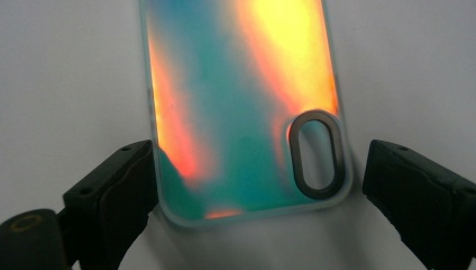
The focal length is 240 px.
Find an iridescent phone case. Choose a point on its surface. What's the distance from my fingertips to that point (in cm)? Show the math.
Where the fingertips would meet: at (256, 149), depth: about 11.2 cm
Iridescent phone case: at (241, 101), depth: about 10.4 cm
Ahead = object depth - fingertip depth = 10.4 - 11.2 = -0.8 cm
Right of the fingertips: about -0.7 cm
Down from the fingertips: about -2.1 cm
Total distance = sqrt(ahead^2 + right^2 + down^2) = sqrt((-0.8)^2 + (-0.7)^2 + (-2.1)^2) = 2.4 cm
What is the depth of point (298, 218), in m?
0.10
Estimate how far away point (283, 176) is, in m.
0.10
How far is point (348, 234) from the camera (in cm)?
10.0
